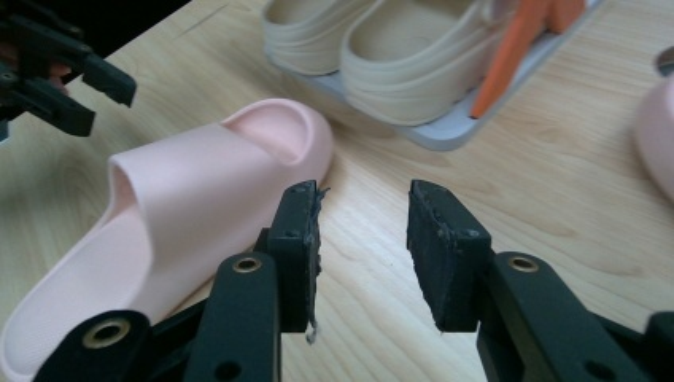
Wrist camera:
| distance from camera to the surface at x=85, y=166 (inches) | 13.6 |
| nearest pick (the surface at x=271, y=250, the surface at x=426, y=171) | surface at x=271, y=250 |
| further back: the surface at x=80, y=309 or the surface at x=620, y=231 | surface at x=80, y=309 |
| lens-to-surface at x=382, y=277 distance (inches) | 8.2 |
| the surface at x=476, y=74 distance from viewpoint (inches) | 9.6 |
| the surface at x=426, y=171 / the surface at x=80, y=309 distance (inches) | 9.7 |
